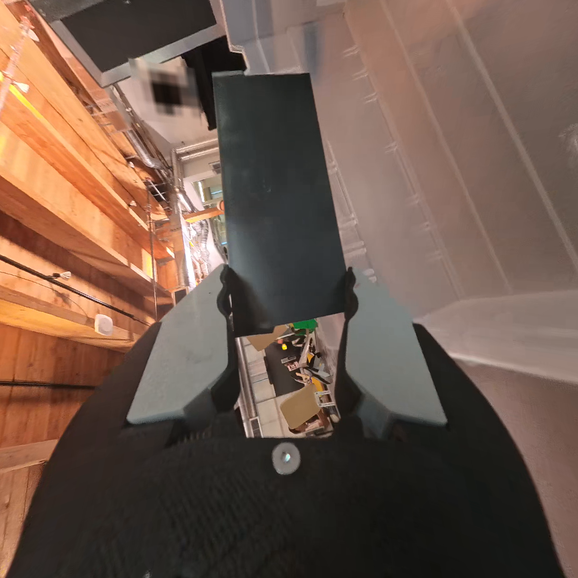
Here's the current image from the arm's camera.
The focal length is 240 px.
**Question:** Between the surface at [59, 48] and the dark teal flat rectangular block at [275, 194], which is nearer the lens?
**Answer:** The dark teal flat rectangular block at [275, 194]

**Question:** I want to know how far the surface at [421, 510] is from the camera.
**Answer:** 0.043 m

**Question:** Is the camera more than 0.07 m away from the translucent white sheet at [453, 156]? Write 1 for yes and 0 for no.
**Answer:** 1

